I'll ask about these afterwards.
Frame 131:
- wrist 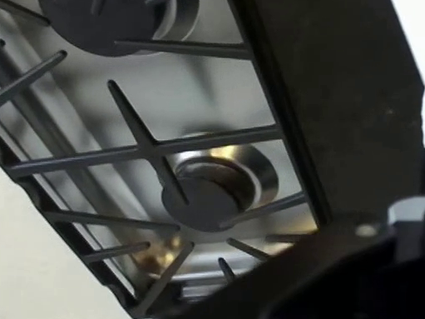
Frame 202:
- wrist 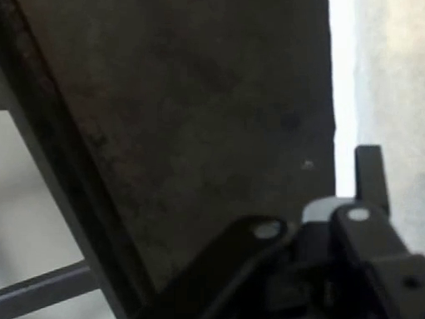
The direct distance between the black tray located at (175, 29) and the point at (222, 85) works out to 2.4 centimetres.
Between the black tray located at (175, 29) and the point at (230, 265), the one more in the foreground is the point at (230, 265).
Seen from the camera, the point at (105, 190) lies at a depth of 22.5 centimetres.
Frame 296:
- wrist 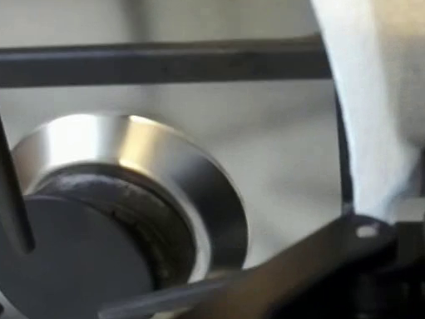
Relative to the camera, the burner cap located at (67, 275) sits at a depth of 29.4 centimetres.
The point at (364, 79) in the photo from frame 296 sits 14.3 centimetres from the camera.
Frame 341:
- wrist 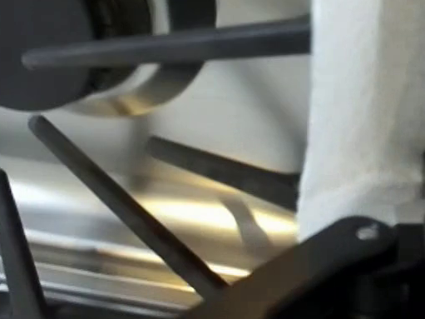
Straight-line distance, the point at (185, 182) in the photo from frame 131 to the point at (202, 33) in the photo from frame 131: 15.5 centimetres.
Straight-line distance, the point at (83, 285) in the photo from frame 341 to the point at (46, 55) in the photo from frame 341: 13.6 centimetres.
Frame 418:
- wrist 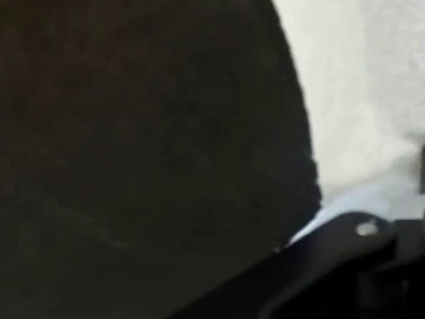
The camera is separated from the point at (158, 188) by 18.1 centimetres.
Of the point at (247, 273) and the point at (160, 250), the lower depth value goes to the point at (247, 273).
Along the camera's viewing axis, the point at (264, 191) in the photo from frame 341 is 21.1 centimetres out.
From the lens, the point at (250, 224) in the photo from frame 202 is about 12.2 centimetres away.
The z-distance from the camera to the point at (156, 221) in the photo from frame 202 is 22.9 centimetres.
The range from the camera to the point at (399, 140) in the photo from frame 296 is 15.2 centimetres.
